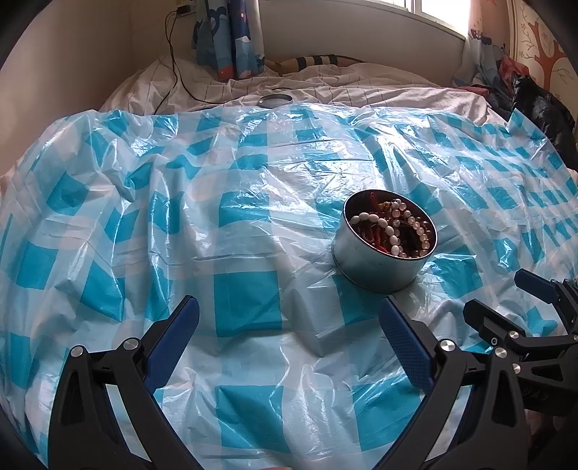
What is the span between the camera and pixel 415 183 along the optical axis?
0.900ft

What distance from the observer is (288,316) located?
0.581ft

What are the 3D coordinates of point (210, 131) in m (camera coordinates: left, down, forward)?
(0.170, -0.230, 0.434)

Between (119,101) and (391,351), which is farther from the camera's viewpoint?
(119,101)

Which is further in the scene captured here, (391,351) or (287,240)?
(287,240)

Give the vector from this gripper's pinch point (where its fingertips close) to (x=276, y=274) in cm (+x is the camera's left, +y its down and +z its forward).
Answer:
(0.9, -0.1, 6.1)

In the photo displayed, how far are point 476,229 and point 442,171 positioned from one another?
139mm

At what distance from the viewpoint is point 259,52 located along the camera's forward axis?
0.643 m

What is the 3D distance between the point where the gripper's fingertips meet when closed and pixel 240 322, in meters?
0.068

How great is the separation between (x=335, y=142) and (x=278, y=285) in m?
0.296

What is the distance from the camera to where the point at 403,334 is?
0.079m

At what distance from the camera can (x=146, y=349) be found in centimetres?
5.9

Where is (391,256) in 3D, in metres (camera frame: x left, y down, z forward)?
(-0.081, 0.016, 0.159)

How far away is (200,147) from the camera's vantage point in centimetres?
39.3

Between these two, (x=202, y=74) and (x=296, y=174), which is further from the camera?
(x=202, y=74)

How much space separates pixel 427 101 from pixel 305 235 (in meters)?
0.709

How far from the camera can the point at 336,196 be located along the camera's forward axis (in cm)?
27.6

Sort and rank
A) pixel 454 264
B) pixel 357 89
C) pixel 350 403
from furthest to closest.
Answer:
pixel 357 89 → pixel 454 264 → pixel 350 403

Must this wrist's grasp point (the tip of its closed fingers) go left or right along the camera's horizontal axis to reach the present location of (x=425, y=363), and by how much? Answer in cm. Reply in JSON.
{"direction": "right", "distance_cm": 4.9}

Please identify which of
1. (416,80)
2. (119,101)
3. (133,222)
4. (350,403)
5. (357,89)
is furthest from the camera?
(416,80)

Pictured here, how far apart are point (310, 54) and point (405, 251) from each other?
0.993m

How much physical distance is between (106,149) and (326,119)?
458 mm

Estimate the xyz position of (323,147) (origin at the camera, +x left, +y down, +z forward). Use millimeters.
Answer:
(-63, -151, 360)

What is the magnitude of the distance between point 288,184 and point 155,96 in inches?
21.60

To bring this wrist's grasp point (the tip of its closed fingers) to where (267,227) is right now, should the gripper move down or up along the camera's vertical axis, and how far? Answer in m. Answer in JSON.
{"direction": "up", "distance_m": 0.043}

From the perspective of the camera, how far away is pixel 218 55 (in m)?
0.570

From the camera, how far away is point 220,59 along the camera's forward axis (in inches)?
22.96
